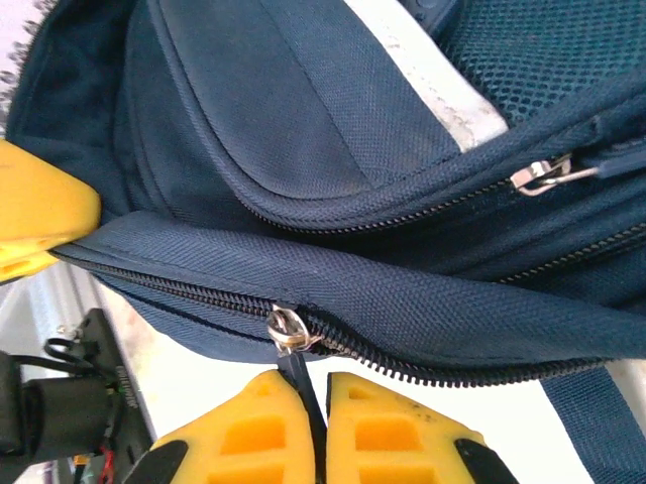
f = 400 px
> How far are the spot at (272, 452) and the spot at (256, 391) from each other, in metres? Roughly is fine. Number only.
0.02
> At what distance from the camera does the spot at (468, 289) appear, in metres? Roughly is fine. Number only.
0.08
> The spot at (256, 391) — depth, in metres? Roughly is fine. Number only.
0.08
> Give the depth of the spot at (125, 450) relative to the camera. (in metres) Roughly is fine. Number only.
0.33
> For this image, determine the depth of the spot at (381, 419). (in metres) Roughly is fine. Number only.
0.07
